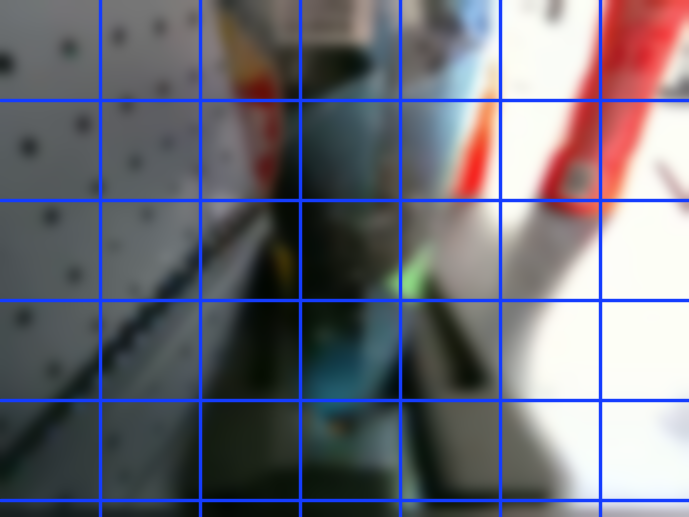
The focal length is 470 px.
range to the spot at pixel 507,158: 0.54 m.
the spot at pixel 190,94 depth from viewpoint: 0.18 m.
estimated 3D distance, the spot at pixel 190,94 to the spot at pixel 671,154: 0.58 m.
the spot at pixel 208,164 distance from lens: 0.21 m.
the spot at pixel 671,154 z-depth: 0.58 m.
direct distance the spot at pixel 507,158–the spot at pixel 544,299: 0.27 m.
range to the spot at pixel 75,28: 0.13 m.
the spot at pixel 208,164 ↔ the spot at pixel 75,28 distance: 0.09 m.
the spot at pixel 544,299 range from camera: 0.31 m.
